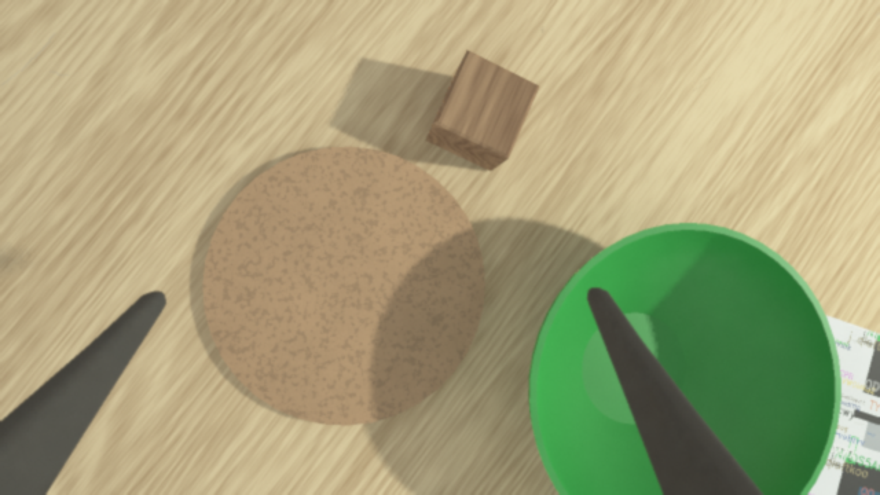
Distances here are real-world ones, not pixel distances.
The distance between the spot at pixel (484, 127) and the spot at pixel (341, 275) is 0.07 m.
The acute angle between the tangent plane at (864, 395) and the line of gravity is 90 deg.
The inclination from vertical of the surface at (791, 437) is 28 deg.
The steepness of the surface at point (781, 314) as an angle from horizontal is 59 deg.
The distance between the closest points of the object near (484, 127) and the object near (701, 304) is 0.04 m.
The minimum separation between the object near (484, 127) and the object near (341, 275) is 0.01 m.
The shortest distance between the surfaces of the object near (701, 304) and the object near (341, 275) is 0.03 m.
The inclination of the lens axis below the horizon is 82 deg.
